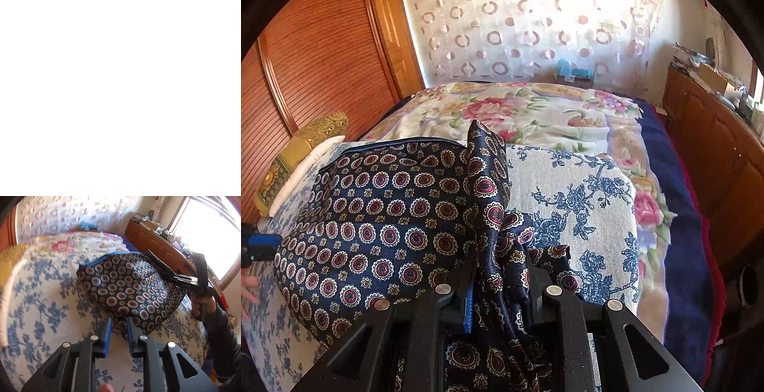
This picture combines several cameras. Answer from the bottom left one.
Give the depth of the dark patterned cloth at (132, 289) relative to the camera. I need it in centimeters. 17.6 cm
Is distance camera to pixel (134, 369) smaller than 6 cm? no
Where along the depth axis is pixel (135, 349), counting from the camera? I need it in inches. 2.7 in
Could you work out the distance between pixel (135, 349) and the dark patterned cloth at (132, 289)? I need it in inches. 4.8 in
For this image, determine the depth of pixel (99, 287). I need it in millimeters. 164 mm
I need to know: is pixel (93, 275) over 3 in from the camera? yes
